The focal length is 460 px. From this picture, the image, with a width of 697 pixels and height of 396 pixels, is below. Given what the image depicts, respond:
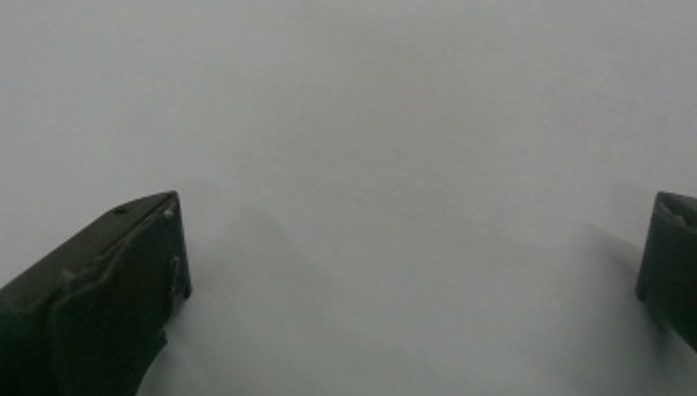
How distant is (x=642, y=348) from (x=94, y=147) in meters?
0.150

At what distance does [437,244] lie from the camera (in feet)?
0.384

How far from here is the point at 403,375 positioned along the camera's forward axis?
10.8 cm

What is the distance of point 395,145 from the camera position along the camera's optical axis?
0.126m

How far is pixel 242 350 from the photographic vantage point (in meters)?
0.111

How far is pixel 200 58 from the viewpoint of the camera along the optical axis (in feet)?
0.447

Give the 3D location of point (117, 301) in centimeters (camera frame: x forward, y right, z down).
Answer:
(7.2, -3.5, 1.6)

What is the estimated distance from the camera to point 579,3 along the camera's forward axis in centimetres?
13.2

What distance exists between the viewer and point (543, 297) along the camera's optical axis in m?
0.111

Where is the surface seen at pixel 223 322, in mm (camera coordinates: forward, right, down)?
(113, -30, 30)

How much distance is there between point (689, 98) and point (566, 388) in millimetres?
88

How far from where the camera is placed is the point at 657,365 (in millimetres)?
106

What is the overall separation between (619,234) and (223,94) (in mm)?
114

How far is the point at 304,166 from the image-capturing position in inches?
4.94

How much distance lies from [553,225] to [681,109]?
0.052m

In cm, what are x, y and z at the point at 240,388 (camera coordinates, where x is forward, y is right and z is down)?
(10.9, -2.5, 4.4)

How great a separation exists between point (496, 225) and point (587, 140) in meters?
0.036

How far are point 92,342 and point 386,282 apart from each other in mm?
66
